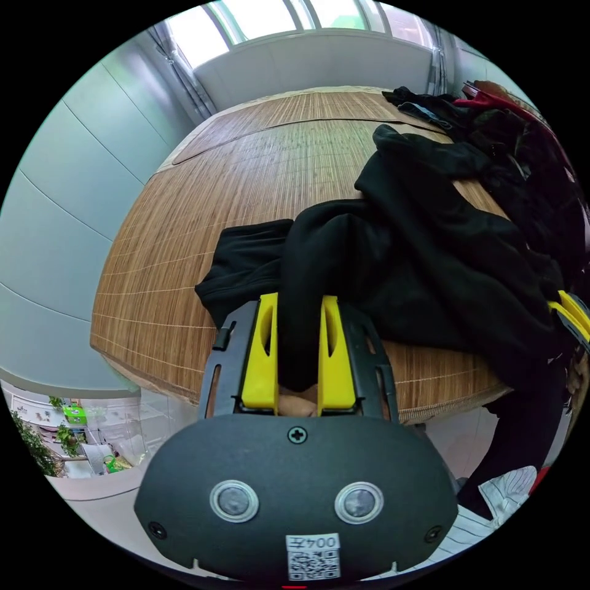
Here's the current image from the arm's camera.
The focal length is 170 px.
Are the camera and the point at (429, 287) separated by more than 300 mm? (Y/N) N
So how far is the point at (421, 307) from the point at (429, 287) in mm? 33 mm
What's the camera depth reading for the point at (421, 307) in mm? 206 mm
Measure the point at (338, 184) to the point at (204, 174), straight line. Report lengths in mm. 489 mm
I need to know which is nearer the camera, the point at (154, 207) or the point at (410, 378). the point at (410, 378)
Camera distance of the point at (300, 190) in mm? 337 mm
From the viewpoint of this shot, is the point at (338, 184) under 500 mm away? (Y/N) Y
